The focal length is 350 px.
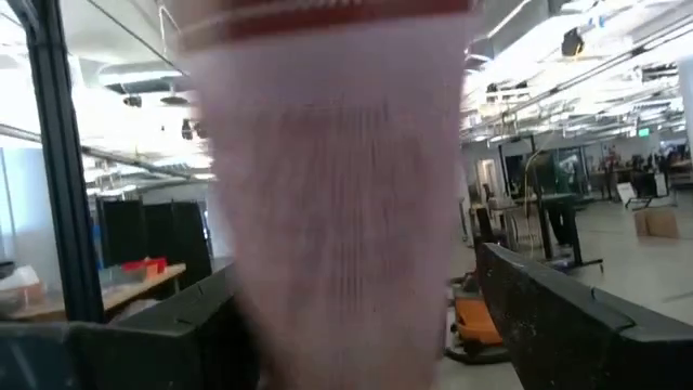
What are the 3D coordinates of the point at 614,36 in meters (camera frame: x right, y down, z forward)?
(3.634, -2.208, 4.822)

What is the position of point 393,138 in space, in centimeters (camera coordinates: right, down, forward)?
(0.8, -1.1, 6.6)

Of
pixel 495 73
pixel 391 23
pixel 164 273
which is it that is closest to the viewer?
pixel 391 23

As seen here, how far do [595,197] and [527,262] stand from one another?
719.3 cm

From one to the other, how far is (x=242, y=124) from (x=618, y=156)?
7.345 meters

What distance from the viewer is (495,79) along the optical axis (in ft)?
18.755

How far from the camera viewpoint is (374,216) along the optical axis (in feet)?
0.225

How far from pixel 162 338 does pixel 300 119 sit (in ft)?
0.140

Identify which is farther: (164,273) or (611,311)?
(164,273)

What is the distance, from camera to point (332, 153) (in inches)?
2.56

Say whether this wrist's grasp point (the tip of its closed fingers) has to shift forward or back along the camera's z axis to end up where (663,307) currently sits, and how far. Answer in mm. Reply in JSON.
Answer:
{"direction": "forward", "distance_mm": 2930}

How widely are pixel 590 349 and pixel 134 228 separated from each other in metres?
4.499

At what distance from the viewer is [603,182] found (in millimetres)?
5911

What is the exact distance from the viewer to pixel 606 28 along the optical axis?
4598 mm

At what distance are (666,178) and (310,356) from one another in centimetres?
747.8

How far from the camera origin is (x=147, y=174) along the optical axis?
496.5 centimetres

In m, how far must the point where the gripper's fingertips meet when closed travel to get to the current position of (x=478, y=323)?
3.172

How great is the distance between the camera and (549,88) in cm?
549.5

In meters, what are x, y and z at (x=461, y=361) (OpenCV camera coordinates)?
(0.893, 1.331, 2.831)

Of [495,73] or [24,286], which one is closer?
[24,286]

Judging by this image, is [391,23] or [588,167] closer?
[391,23]

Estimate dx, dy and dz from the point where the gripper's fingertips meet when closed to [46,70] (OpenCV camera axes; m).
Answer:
(-0.439, -0.194, 0.382)

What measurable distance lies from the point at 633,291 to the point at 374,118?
4.518m

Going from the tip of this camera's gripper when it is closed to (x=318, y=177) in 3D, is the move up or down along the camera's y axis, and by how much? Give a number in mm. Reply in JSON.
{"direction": "up", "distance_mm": 22}

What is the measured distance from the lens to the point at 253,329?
3.16 inches

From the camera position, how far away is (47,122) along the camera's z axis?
0.493 metres

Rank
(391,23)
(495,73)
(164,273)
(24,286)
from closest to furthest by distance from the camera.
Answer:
(391,23)
(24,286)
(164,273)
(495,73)
